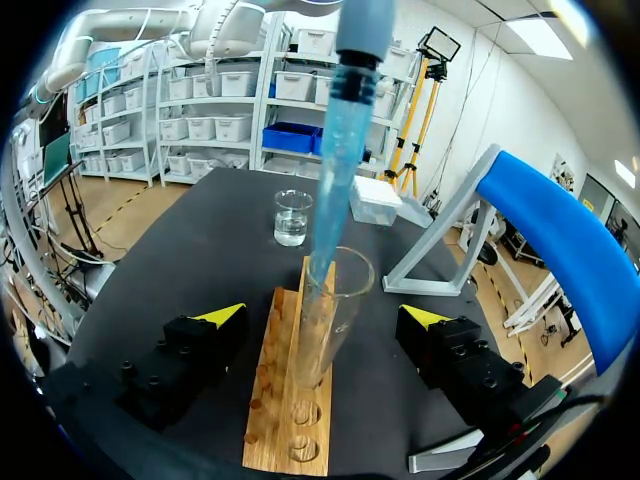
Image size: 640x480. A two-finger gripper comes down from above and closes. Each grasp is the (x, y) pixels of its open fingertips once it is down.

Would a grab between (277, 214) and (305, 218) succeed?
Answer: No

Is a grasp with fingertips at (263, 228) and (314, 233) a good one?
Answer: No

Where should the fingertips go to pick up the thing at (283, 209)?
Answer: [[268, 210], [316, 215]]

